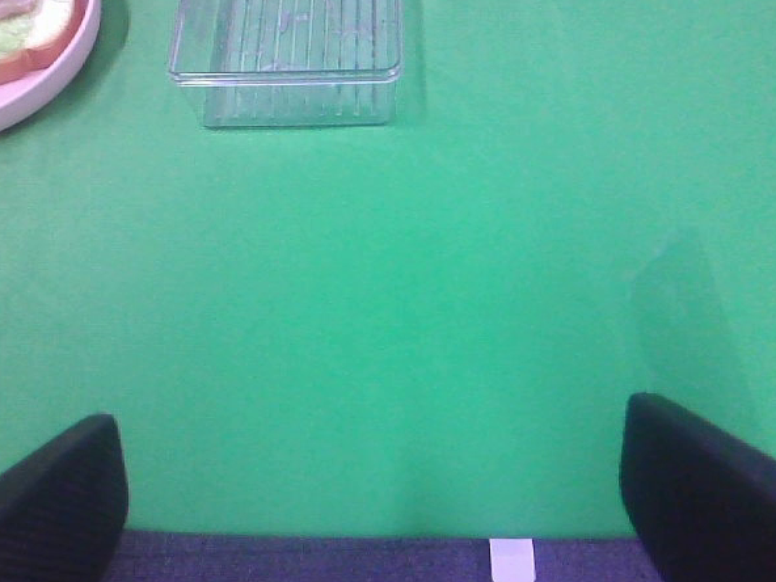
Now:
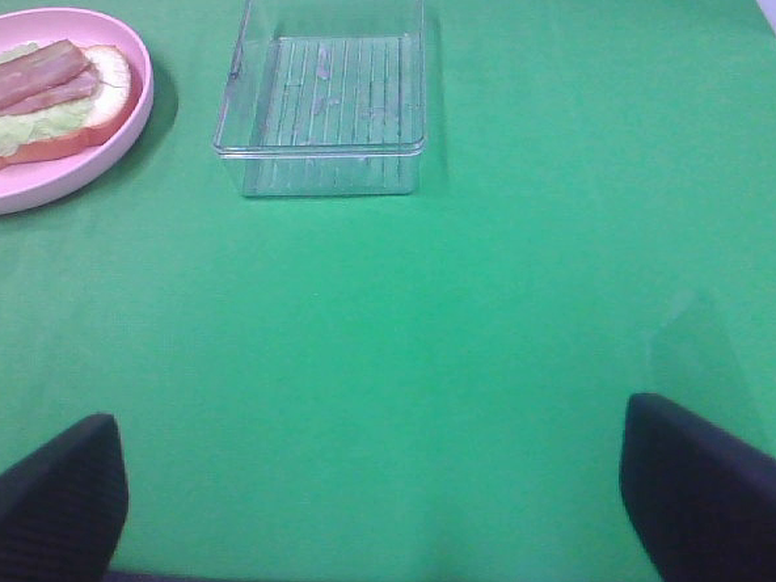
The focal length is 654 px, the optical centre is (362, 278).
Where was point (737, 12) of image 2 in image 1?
out of view
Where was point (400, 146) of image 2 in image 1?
[374, 72]
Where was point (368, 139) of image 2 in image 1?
[340, 62]
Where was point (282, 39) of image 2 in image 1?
out of view
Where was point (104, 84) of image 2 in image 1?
out of view
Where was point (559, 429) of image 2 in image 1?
[537, 375]
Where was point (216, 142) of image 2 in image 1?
[171, 67]
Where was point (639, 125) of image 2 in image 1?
[629, 44]
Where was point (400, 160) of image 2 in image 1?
[374, 87]
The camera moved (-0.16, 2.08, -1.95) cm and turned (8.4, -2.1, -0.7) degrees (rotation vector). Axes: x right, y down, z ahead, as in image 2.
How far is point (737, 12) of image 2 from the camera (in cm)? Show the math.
Same point in image 1: out of view, so can't triangulate
Estimated depth ≈ 52.2 cm
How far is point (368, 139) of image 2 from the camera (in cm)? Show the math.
Same point in image 1: (340, 62)
Lens distortion: small
With the camera's turn undone = (340, 62) rotated by (-8.4, 2.1, 0.7) degrees = (366, 164)
Shift in y = 164 − 139 = 25 px
Pixels from centre = 164 − 278 = -114 px
Depth = (focal length × move down − pixels from centre × move ahead) ÷ shift = (654 × 2.08 − (-114) × (-1.95)) ÷ 25 = (1360.32 − 222.3) ÷ 25 = 1138.02 ÷ 25 = 45.5 cm
